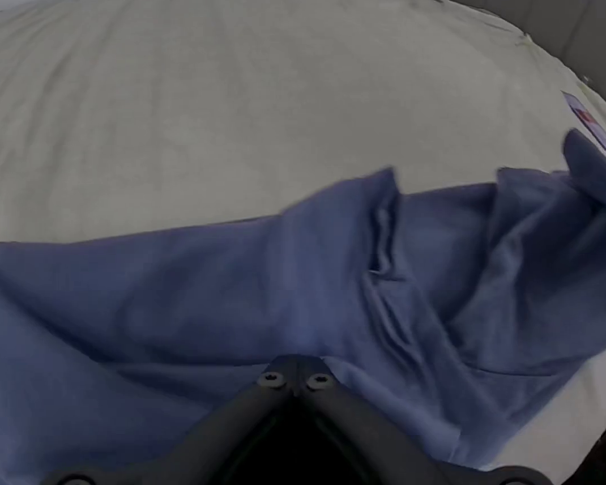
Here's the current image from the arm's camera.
Please tell me whether point (x=393, y=110) or point (x=250, y=328) is farther from the camera. Reply in plain English. The farther one is point (x=393, y=110).
Quick one: point (x=238, y=369) nearer the lens than point (x=274, y=394)? Yes or no? No
Along the viewing direction, how far away is point (x=528, y=328) (centimetres)? Reply in plain English. Point (x=528, y=328) sits about 14.2 cm away.
What's the camera's distance to point (x=543, y=228) (centimetres)? Reply in plain English. About 14.8 cm.
how far away is point (x=396, y=379) from the camera in this shot
Measure in centimetres. Reply in plain English. Point (x=396, y=379) sits about 13.2 cm away.
